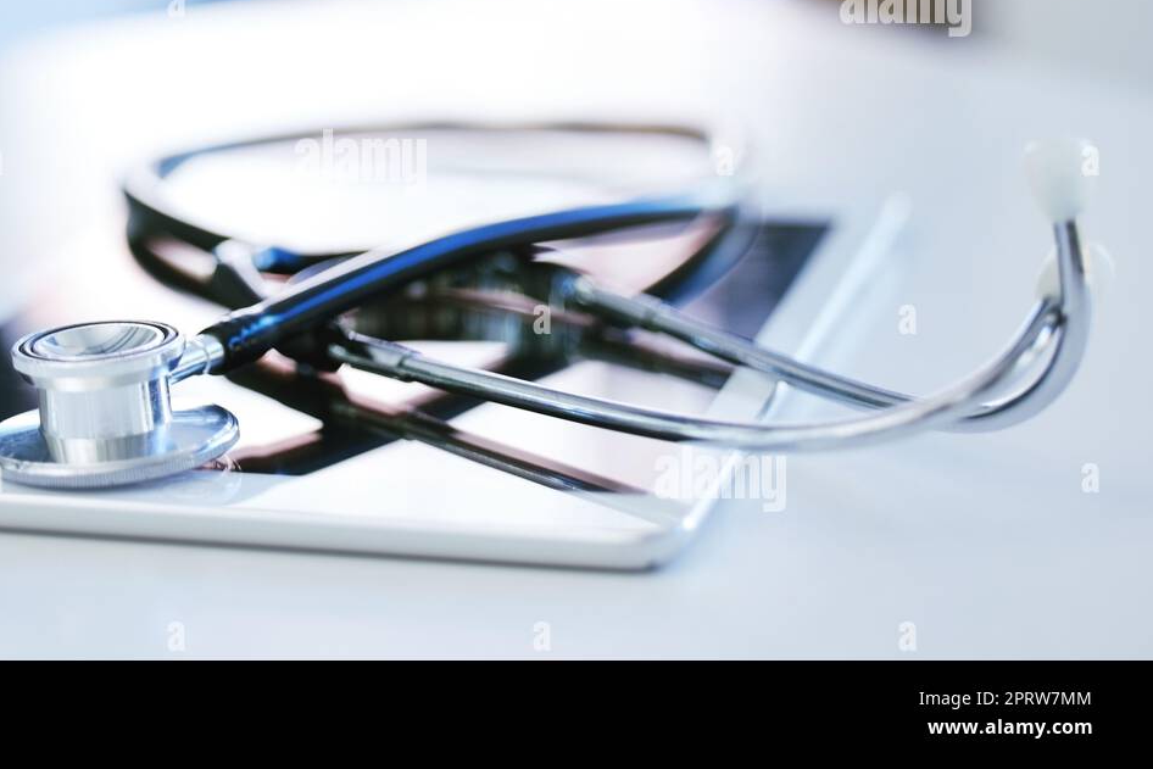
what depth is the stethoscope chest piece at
I'd estimate 44.6 cm.
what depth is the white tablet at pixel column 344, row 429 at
I'd estimate 47.7 cm.
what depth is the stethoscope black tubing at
I'd estimate 51.1 cm.
